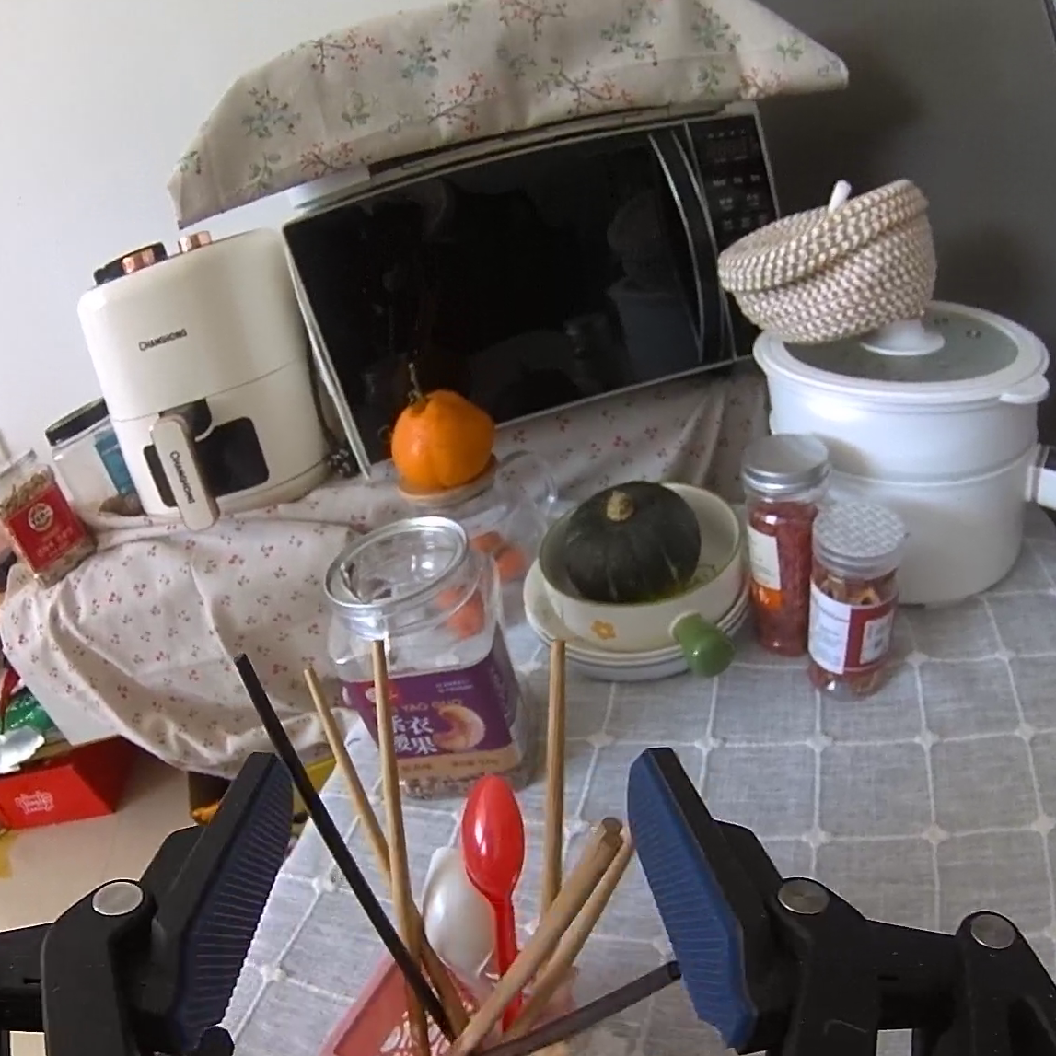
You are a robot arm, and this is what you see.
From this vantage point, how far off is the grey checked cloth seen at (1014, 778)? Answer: 29.7 cm.
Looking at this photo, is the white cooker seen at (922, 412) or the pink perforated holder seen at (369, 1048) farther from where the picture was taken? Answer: The white cooker.
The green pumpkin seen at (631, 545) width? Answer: 9.9 cm.
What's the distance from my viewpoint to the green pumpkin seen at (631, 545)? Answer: 45.5 cm.
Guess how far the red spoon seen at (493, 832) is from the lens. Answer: 22.4 cm.
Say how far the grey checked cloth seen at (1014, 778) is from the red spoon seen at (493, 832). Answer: 33.3 cm.
